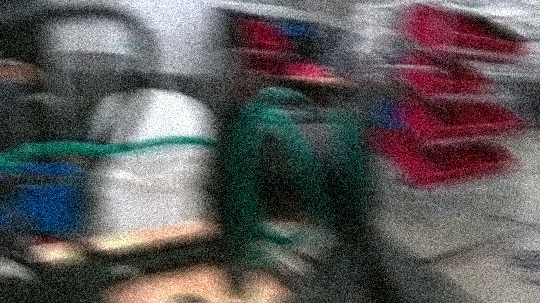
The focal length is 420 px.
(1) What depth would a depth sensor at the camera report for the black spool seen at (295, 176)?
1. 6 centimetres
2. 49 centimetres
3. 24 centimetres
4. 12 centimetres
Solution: 4. 12 centimetres
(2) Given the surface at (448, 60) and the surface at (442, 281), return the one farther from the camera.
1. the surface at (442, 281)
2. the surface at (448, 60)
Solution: 2. the surface at (448, 60)
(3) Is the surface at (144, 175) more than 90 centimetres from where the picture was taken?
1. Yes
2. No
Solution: 1. Yes
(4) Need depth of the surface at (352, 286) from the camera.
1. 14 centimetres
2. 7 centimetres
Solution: 2. 7 centimetres
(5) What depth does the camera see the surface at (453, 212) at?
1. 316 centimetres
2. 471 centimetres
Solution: 1. 316 centimetres
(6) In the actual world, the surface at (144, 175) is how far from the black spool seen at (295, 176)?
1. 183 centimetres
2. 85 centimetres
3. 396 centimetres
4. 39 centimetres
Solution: 1. 183 centimetres
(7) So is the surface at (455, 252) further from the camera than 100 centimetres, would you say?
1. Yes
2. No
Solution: 1. Yes
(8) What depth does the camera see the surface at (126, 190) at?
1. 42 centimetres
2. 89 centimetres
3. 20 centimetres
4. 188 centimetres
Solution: 4. 188 centimetres
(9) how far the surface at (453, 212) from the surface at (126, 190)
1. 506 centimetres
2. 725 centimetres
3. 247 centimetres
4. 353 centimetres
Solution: 3. 247 centimetres
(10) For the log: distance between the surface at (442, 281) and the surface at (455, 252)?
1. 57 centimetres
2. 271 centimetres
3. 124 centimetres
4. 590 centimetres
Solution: 2. 271 centimetres
